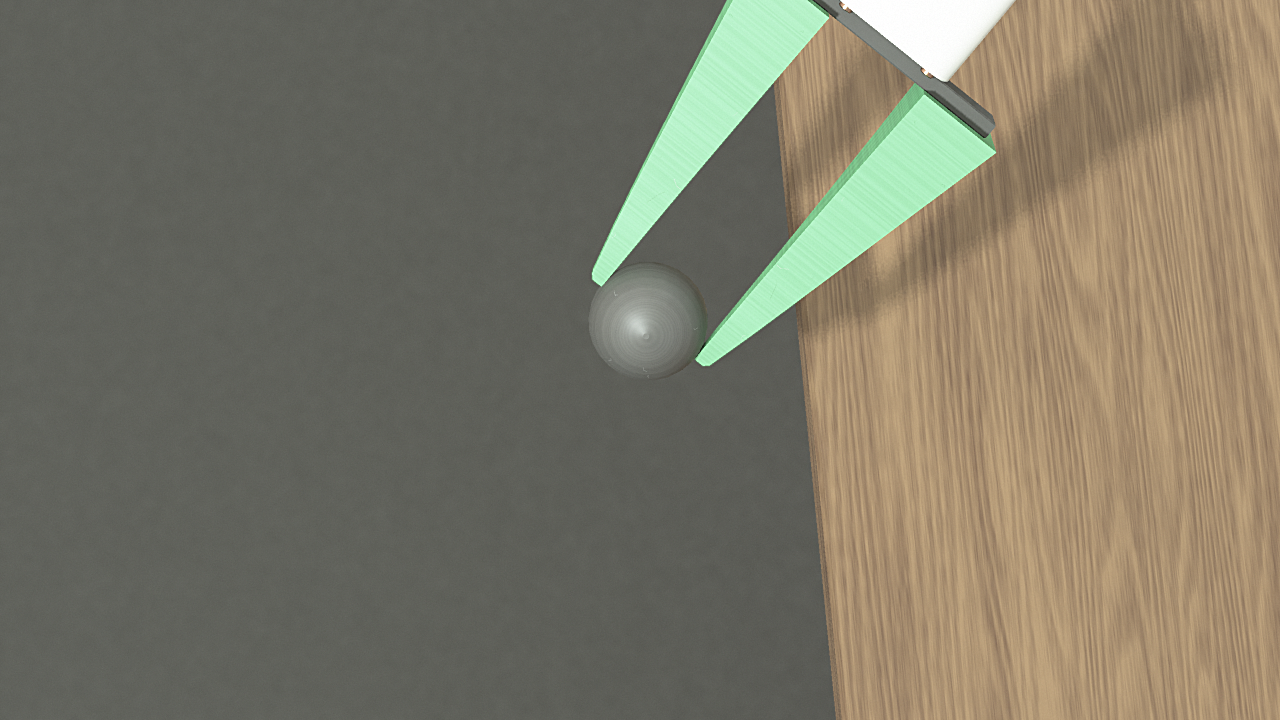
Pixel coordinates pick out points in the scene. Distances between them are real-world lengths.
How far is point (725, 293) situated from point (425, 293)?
0.556ft

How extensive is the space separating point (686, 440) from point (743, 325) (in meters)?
0.773

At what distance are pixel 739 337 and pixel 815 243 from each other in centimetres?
4.1

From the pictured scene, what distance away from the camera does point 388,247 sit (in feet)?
6.298

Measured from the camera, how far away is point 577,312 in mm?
1914

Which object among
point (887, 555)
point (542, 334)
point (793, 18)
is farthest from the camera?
point (542, 334)

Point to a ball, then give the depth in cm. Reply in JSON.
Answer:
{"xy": [648, 321], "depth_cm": 111.3}

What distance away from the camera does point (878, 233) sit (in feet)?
3.652

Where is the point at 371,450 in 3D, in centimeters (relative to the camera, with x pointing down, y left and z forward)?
(5.1, 15.0, 189.6)

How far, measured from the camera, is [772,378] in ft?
6.258

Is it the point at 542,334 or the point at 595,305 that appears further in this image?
the point at 542,334

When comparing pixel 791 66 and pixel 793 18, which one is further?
pixel 791 66

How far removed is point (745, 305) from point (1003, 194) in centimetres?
19.7

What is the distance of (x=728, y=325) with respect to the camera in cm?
112.9

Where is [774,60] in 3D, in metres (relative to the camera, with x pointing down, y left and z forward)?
(-0.097, -0.043, 1.096)

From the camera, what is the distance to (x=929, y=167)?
110.3 centimetres

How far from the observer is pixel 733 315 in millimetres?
1127

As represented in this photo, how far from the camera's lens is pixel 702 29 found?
194.9 cm
